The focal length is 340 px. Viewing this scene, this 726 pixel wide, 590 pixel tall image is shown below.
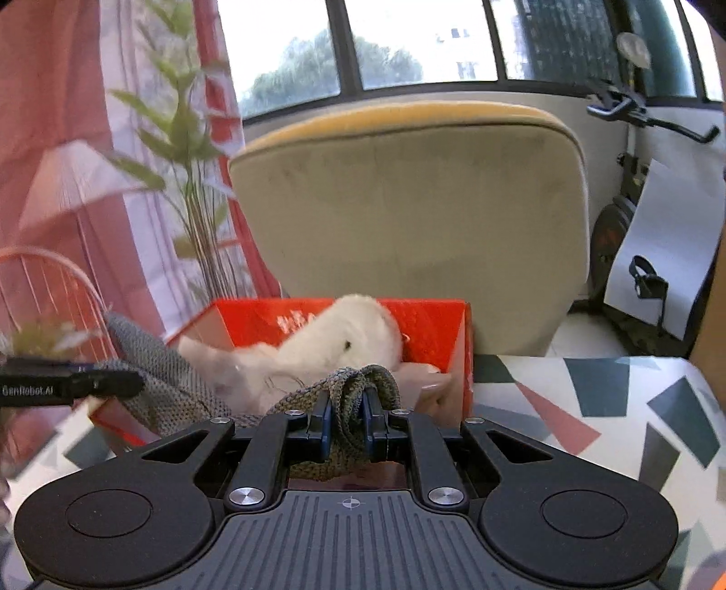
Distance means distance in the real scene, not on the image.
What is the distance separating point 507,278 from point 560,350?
104.1cm

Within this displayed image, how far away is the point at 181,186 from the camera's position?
638mm

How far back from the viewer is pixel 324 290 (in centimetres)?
45.2

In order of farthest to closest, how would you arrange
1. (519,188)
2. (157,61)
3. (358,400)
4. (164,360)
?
1. (157,61)
2. (519,188)
3. (164,360)
4. (358,400)

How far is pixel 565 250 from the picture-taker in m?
0.322

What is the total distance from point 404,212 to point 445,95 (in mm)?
1322

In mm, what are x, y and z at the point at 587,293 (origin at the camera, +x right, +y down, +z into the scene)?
(1138, -110, 1315)

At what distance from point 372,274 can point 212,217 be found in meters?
0.519

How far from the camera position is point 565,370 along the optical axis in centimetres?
37.6

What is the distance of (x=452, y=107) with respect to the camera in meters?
0.243

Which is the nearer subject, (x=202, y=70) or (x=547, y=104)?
(x=202, y=70)

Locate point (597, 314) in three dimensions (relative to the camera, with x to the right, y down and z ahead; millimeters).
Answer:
(1158, -8, 1258)

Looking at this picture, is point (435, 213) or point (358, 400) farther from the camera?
point (435, 213)

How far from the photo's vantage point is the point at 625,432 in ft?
0.852

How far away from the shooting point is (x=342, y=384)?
5.12 inches

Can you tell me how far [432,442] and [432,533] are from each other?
3.2 centimetres

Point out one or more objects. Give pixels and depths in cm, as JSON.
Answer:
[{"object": "geometric-patterned tabletop", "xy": [590, 408], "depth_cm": 30.8}, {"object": "tall green leafy plant", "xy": [190, 181], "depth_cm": 65.7}]

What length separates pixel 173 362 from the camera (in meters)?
0.245
